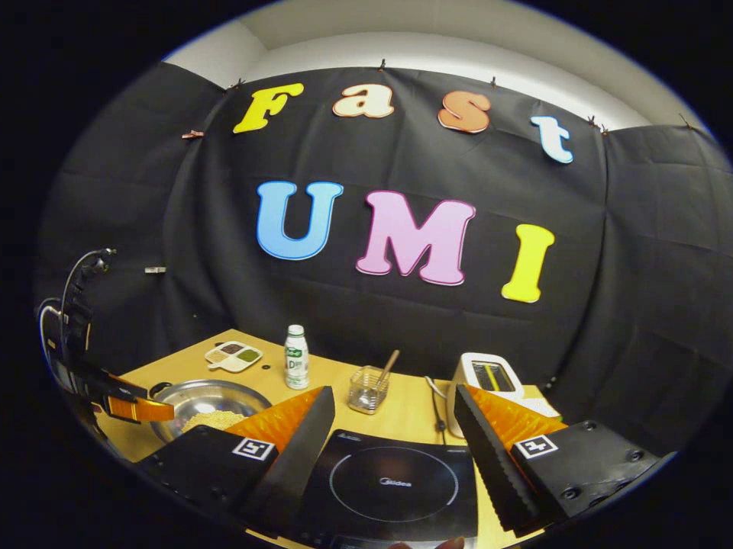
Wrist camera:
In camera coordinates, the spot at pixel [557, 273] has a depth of 752 millimeters.
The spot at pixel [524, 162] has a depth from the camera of 743 millimeters.
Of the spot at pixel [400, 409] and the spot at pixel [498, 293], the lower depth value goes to the spot at pixel [400, 409].
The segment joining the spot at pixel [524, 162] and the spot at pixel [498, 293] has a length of 629 millimeters.
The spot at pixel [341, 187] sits 865 millimeters from the camera.
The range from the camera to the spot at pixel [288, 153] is 843 millimeters.
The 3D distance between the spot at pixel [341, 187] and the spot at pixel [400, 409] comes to 853 millimeters.
